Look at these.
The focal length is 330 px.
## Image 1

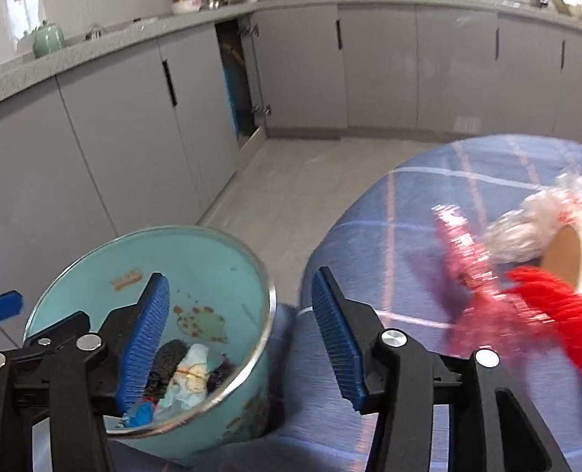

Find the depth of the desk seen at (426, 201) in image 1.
29.0 centimeters.

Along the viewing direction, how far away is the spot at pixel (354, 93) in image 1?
157.8 centimeters.

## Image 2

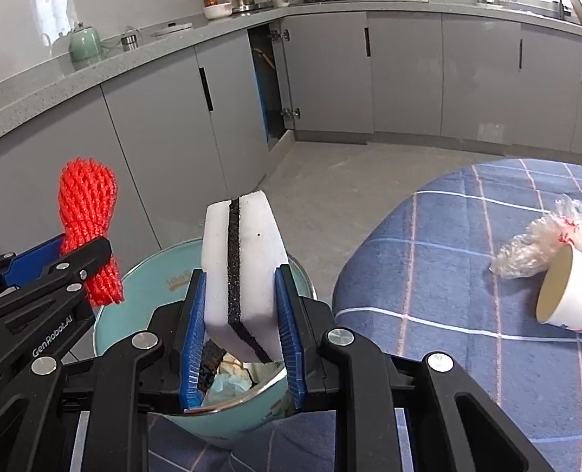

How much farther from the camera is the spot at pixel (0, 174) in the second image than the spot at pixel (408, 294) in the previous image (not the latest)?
19.3 centimeters.

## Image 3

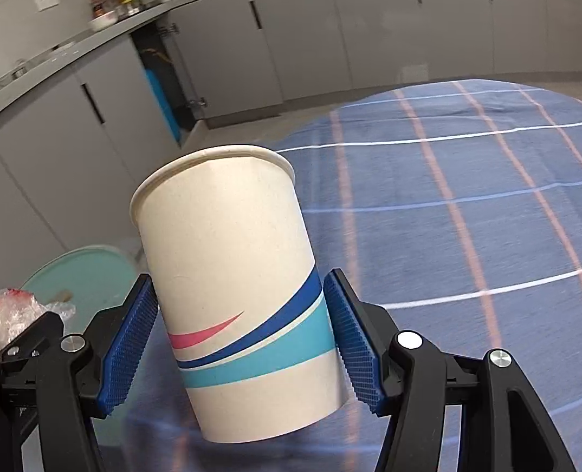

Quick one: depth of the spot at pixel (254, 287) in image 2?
11.1 centimeters.

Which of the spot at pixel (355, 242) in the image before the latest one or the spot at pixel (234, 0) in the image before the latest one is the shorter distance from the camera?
The spot at pixel (355, 242) in the image before the latest one.

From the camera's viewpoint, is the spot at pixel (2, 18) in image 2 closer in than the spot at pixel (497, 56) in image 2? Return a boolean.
True

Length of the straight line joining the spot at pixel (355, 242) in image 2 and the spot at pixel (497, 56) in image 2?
117.1 centimeters.

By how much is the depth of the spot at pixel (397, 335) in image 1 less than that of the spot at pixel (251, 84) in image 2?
116.6 centimeters.

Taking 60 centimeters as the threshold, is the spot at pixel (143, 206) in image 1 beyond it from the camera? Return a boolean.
True

